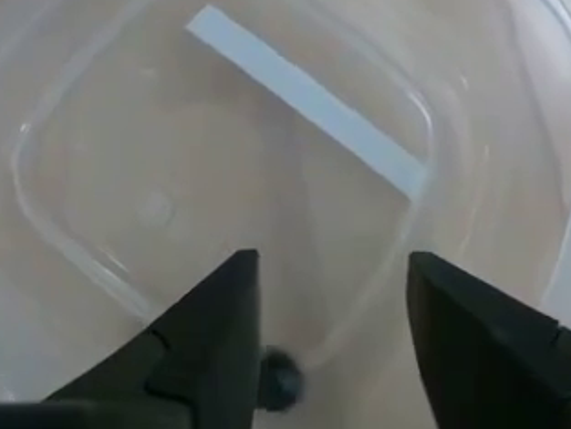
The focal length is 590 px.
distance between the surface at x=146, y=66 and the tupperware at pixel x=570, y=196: 0.143 m.
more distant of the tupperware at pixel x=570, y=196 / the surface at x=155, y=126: The tupperware at pixel x=570, y=196.
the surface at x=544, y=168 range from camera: 0.198 m.
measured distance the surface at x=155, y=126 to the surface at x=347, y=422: 0.093 m.
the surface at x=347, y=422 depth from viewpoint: 0.157 m.
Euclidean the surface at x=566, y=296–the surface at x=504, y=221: 0.030 m.
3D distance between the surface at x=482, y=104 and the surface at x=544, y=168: 0.030 m.
